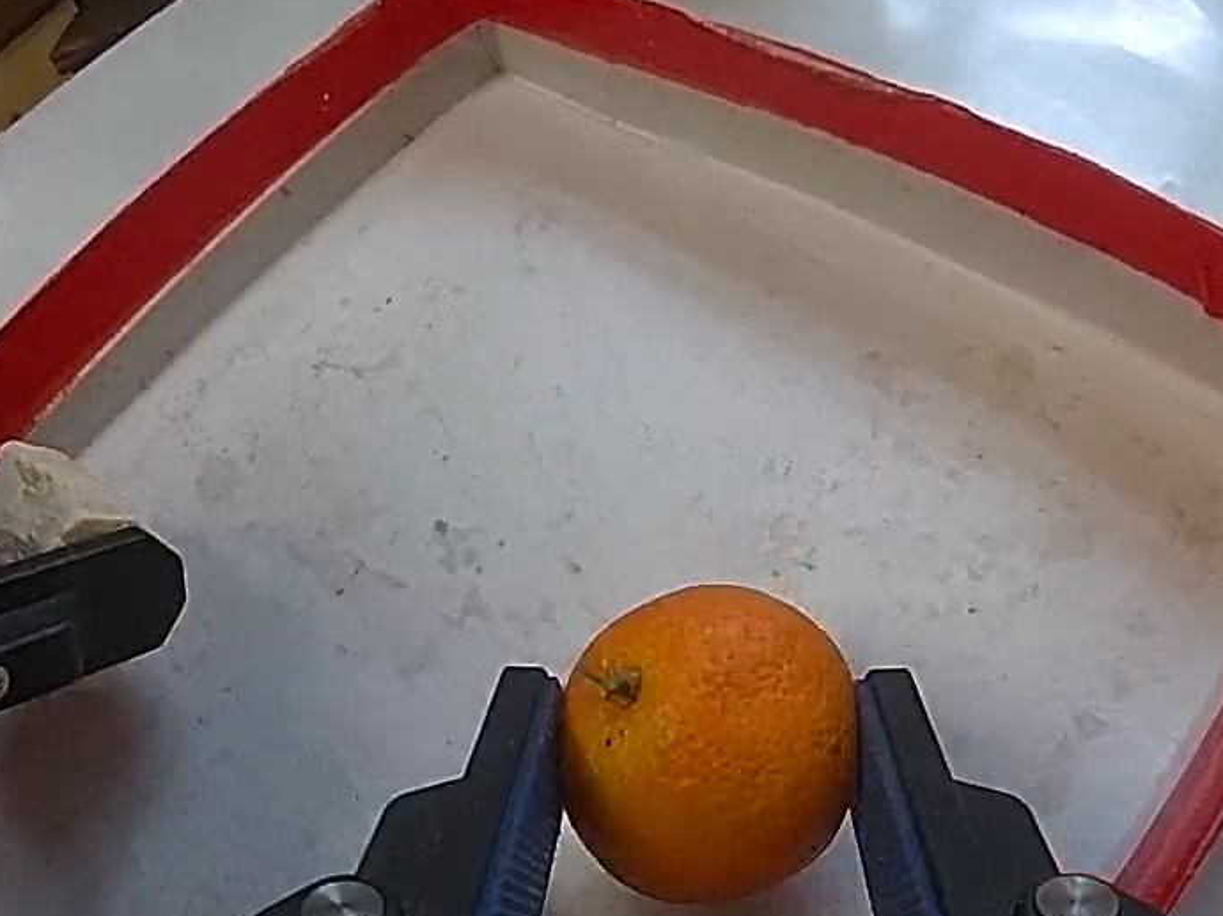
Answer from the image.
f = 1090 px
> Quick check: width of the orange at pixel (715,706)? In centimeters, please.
3.0
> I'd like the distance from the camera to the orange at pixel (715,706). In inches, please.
4.2
